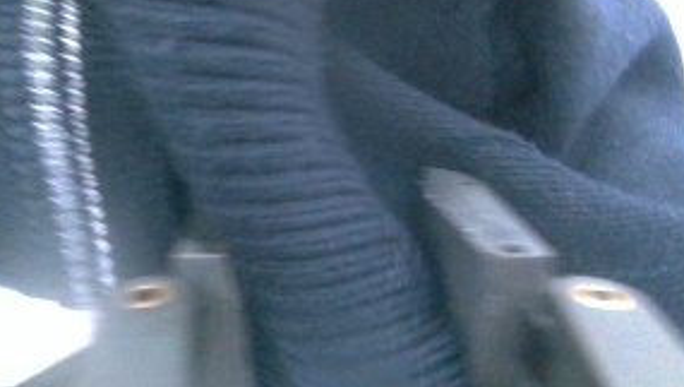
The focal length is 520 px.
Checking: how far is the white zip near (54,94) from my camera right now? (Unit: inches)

3.1 inches.

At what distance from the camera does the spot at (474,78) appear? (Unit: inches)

4.8 inches.

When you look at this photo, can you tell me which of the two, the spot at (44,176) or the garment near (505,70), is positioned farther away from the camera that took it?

The garment near (505,70).

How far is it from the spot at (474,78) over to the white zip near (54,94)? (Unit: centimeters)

8.8 centimeters.

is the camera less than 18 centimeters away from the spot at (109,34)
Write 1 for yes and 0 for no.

1

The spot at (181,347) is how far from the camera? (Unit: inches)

2.4 inches.

